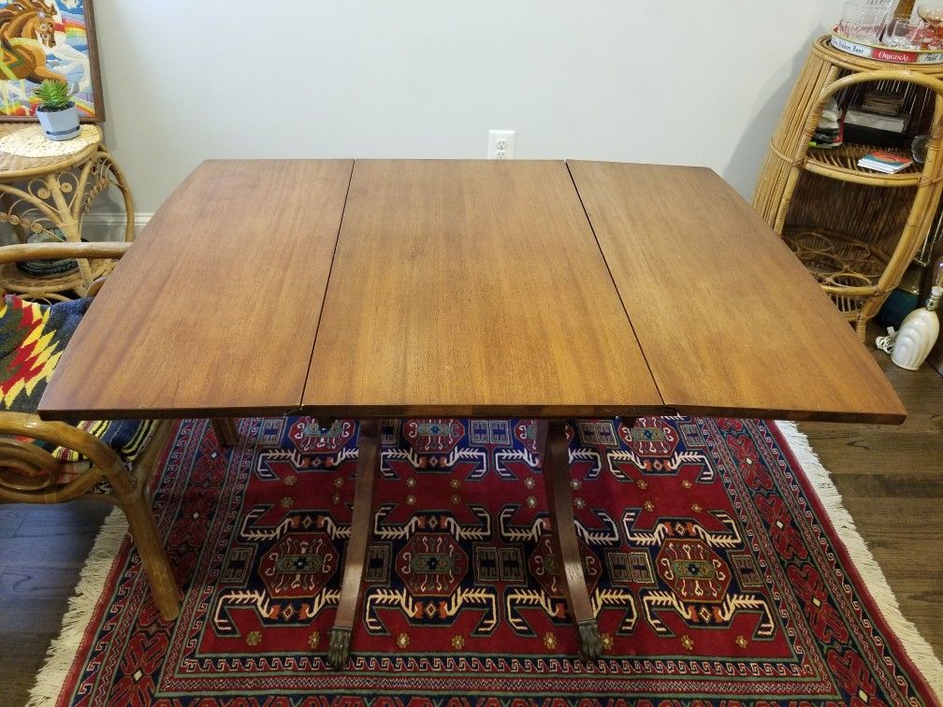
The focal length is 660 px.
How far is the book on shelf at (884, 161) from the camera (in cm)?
208.2
